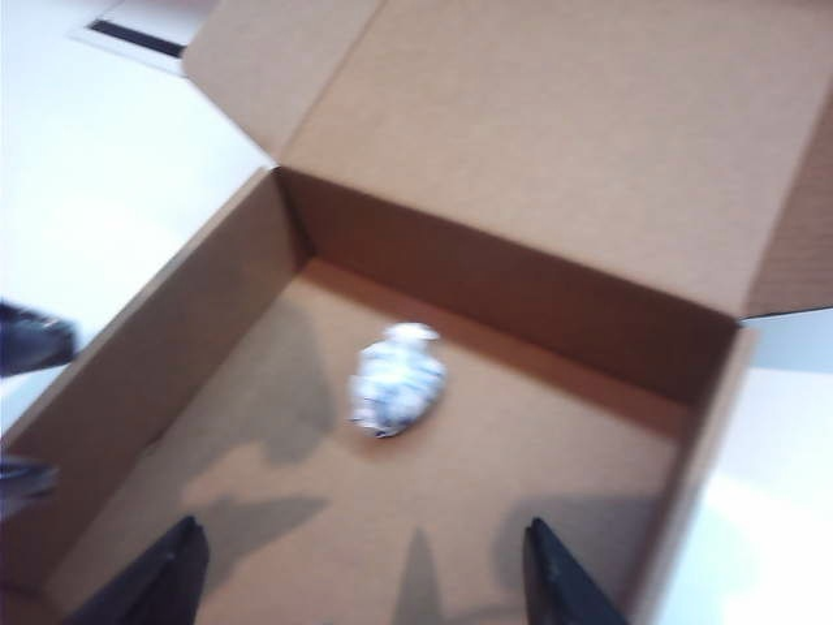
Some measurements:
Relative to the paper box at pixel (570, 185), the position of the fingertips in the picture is lower.
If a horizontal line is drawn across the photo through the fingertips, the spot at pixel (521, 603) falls below it.
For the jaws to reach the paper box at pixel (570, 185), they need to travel 0.060 metres to the right, 0.006 metres up and 0.152 metres forward.
